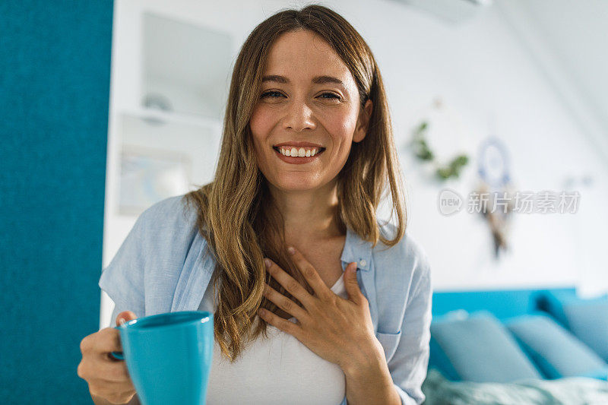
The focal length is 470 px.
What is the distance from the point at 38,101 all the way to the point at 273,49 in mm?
450

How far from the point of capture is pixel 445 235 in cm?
311

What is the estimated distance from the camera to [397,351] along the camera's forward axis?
102 cm

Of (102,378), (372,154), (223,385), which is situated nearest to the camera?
(102,378)

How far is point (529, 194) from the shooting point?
3.58m

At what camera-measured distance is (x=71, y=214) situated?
911 millimetres

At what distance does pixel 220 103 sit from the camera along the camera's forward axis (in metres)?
2.35

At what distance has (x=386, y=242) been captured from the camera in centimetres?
103

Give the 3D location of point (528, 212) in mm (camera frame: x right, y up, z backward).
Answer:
(1678, -74, -3539)

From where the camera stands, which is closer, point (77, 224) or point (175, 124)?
point (77, 224)

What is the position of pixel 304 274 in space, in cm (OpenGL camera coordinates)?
(0, -14, -93)

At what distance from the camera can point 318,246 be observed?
104 cm

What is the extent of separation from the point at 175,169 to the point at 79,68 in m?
1.29

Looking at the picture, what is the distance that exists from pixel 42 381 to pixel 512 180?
3.36 m

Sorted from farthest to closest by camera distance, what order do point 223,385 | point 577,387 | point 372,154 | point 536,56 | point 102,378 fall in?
1. point 536,56
2. point 577,387
3. point 372,154
4. point 223,385
5. point 102,378

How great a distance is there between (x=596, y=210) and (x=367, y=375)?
385 cm

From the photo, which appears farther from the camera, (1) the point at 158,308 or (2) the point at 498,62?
(2) the point at 498,62

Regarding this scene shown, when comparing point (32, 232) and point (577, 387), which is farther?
point (577, 387)

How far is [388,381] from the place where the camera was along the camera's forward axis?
0.88 meters

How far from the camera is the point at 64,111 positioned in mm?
911

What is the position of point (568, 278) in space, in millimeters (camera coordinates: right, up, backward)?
(2086, -600, -3740)

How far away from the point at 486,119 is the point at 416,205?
98cm

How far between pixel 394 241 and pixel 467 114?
103 inches
